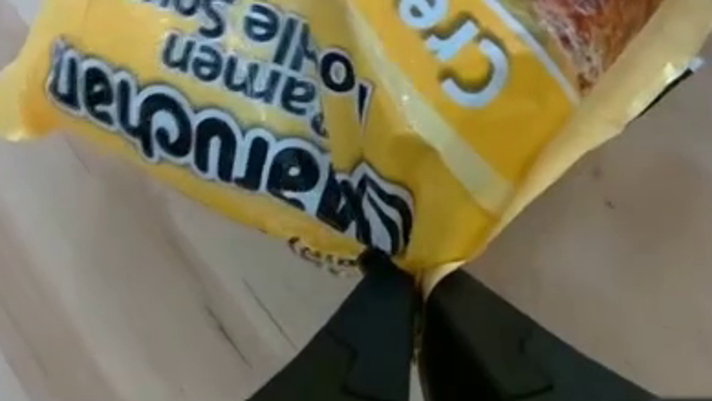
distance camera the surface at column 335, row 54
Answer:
9.6 centimetres
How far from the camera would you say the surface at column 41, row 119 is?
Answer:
13.5 centimetres
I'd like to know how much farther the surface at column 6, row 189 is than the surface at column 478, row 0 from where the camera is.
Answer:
10.1 centimetres
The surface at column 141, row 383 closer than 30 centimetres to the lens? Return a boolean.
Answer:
True
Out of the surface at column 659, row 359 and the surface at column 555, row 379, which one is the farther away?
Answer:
The surface at column 659, row 359
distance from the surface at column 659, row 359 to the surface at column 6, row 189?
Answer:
18.5 centimetres
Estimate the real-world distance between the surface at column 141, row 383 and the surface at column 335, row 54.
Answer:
10.9 centimetres
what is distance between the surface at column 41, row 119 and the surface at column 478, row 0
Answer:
10.3 centimetres
